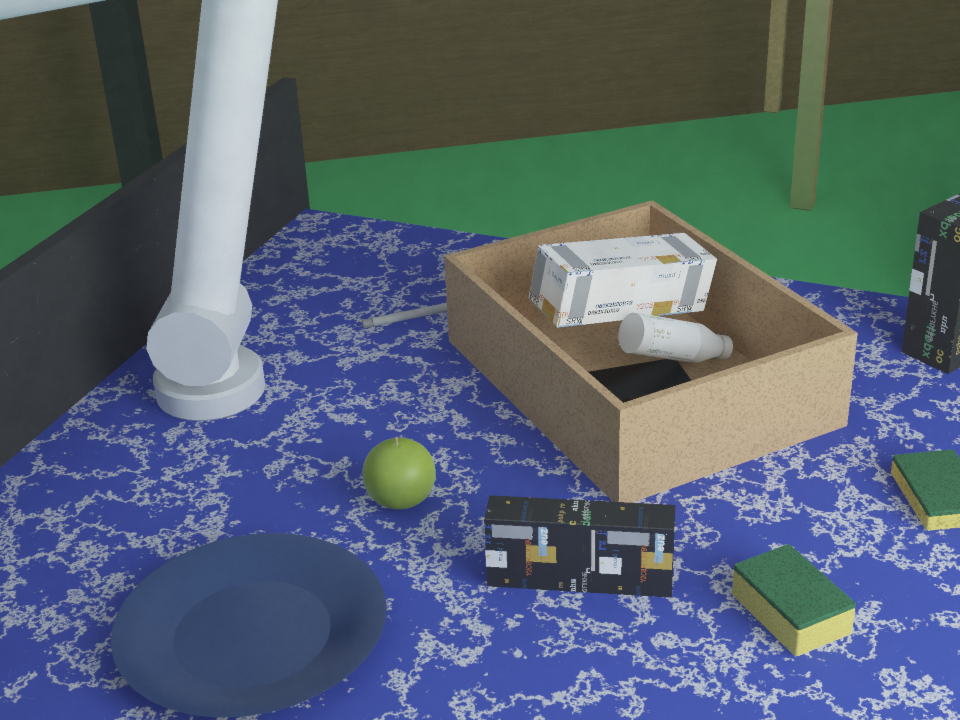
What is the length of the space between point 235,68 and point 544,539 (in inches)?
22.49

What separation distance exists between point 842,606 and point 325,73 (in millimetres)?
2880

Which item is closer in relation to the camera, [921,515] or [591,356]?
[921,515]

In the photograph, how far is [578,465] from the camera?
1.546 meters

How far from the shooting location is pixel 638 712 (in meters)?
1.233

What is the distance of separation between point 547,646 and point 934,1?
3.333 m

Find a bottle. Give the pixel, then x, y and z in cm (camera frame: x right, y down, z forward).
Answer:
(672, 339), at (22.2, -2.4, 164.7)

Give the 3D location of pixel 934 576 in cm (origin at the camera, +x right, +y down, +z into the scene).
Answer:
(43.7, 20.8, 137.1)

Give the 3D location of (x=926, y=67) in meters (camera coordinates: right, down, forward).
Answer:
(1.319, -0.864, 4.216)

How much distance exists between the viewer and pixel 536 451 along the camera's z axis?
5.175 feet

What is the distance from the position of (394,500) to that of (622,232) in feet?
1.806

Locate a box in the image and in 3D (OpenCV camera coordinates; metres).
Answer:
(621,278), at (0.161, -0.093, 1.626)

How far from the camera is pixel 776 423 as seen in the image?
1540 millimetres

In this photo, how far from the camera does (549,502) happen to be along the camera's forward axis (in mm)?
1359

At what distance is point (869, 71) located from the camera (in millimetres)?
4187

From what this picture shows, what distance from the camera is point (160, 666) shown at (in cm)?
129.2

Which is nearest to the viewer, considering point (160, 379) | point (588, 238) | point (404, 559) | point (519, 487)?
point (404, 559)

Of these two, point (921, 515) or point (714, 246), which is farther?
point (714, 246)

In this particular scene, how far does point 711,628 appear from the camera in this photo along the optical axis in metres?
1.321
